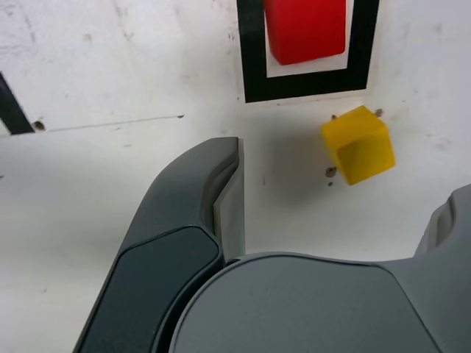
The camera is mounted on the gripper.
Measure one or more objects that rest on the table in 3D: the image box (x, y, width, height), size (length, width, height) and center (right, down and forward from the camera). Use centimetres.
yellow cube: [322, 106, 73, 79]; [4.1, 3.5, 4.8]; [9.1, -2.7, 22.6] cm

